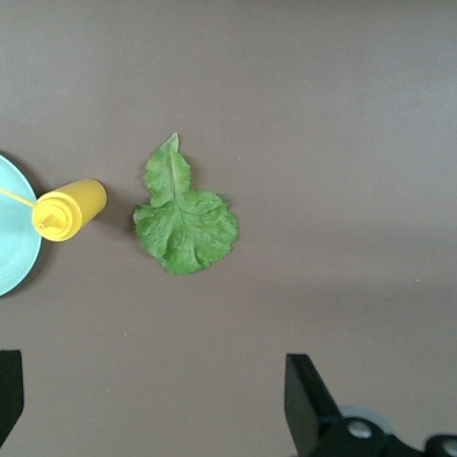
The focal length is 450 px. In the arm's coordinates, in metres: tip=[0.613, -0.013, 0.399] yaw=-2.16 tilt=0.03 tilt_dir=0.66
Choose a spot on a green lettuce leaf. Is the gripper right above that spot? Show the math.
Green lettuce leaf: at (188, 227)
Where the gripper would land: (184, 215)
Gap right in the picture: about 0.004 m
Gap up in the picture: about -0.015 m
Picture right, in the arm's axes = (cos(yaw), sin(yaw)) = (cos(-2.16), sin(-2.16)) = (-0.556, -0.831)
Picture up, in the arm's axes = (-sin(yaw), cos(yaw)) = (0.831, -0.556)
Move = gap right * picture right + gap up * picture up = 0.004 * (-0.556, -0.831) + (-0.015) * (0.831, -0.556) = (-0.015, 0.005) m
Goal = tip + move = (0.613, -0.013) + (-0.015, 0.005) = (0.598, -0.008) m
Length of the move = sqrt((-0.015)^2 + 0.005^2) = 0.016 m
Lined up (within 0.02 m)? 0.016 < 0.02, so yes
